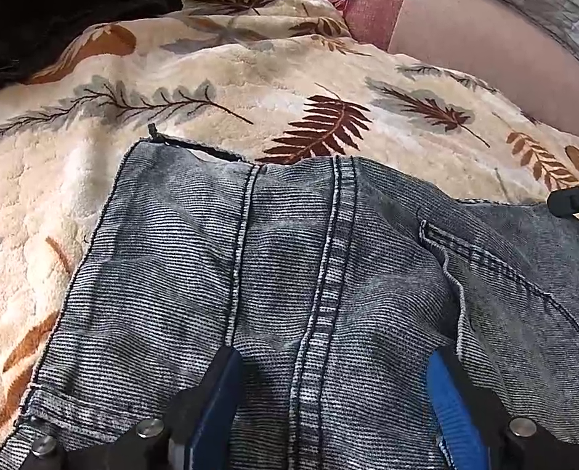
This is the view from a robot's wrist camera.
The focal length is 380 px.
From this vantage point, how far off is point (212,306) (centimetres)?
roughly 13.7cm
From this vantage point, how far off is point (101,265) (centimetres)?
roughly 14.2cm
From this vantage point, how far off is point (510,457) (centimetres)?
roughly 6.0cm
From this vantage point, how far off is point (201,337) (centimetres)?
roughly 12.9cm
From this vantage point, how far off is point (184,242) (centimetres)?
roughly 15.1cm
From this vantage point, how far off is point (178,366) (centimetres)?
roughly 12.1cm
